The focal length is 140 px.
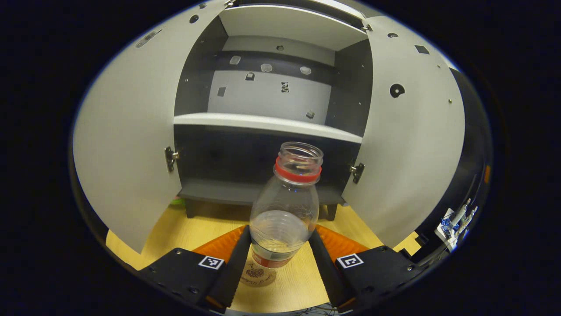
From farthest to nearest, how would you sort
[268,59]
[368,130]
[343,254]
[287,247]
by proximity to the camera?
[268,59], [368,130], [287,247], [343,254]

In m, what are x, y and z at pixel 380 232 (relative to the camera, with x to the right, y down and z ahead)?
(0.224, 0.185, 0.210)

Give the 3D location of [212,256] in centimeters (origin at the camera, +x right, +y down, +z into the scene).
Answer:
(-4.8, 7.8, 6.8)

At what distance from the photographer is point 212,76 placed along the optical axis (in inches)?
16.15

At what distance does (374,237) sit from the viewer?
34.9 cm

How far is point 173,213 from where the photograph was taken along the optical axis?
1.057ft

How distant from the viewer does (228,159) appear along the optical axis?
19.93 inches

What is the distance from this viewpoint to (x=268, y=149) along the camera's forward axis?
0.533 m

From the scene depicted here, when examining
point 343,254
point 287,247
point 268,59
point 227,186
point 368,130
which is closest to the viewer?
point 343,254

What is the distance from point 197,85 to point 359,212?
2.010 ft

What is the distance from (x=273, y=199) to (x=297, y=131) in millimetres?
223

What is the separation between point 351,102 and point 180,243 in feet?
2.295

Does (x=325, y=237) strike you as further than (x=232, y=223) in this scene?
No

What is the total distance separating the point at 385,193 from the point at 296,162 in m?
0.275

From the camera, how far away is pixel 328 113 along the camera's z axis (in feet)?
1.815

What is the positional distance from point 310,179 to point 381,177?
265 millimetres

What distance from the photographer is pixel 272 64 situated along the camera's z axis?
0.443 metres

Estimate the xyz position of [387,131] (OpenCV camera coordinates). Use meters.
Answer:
(0.241, -0.073, 0.241)

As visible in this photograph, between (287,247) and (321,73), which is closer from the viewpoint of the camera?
(287,247)

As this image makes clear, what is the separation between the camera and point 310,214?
0.098 meters

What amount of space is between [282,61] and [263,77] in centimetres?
11.7

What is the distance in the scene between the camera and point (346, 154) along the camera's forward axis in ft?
1.284

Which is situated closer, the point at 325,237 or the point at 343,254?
the point at 343,254
